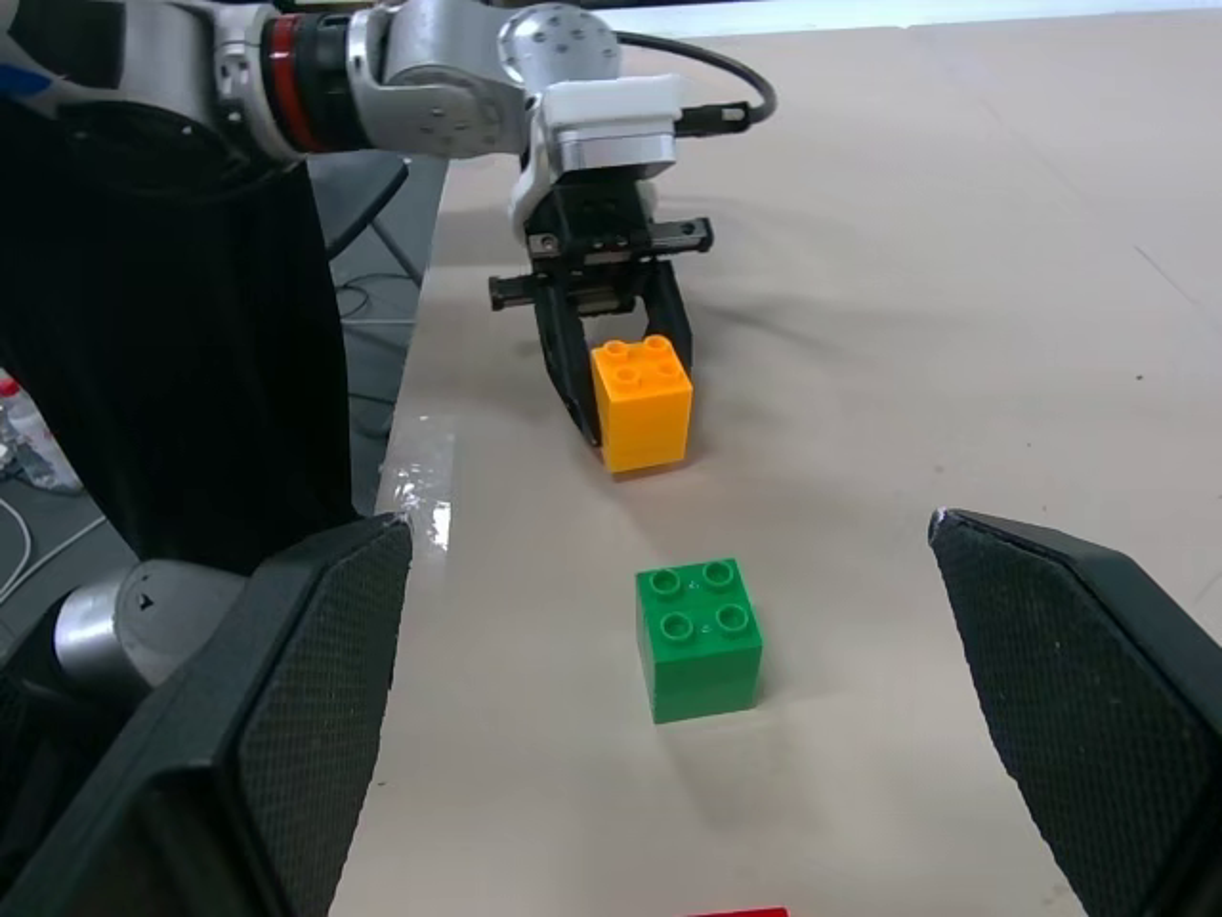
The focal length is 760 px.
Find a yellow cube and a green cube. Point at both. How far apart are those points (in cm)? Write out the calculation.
Yellow cube: at (642, 386), depth ≈ 26.3 cm
Green cube: at (697, 629), depth ≈ 20.1 cm
Gap in the image plane ≈ 7.1 cm
Depth gap = 26.3 - 20.1 = 6.2 cm
Total distance = sqrt(gap in the image plane^2 + depth gap^2) = sqrt(7.1^2 + 6.2^2) = 9.4 cm
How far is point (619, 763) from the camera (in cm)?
21.0
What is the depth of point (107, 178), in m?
0.316
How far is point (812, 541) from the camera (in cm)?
26.0
